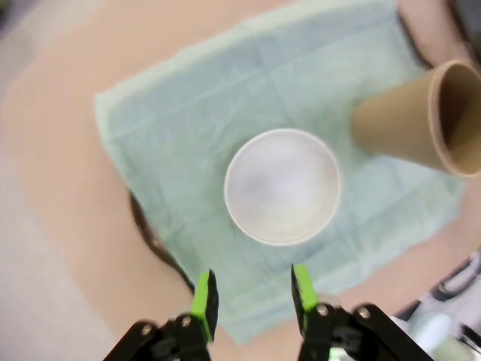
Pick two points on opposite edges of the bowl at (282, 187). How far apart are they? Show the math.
Real size ≈ 12.7 cm
Edges: (282, 128), (282, 246)
Apparent size = 246 - 128 = 118 px
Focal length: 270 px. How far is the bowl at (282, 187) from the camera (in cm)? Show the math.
Depth = focal length · real size / apparent size = 270 · 12.7 / 118 = 29.1 cm
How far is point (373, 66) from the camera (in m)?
0.293
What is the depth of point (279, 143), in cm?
28.7
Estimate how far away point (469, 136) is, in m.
0.174
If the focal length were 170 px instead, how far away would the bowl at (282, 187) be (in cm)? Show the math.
Depth = focal length · real size / apparent size = 170 · 12.7 / 118 = 18.3 cm
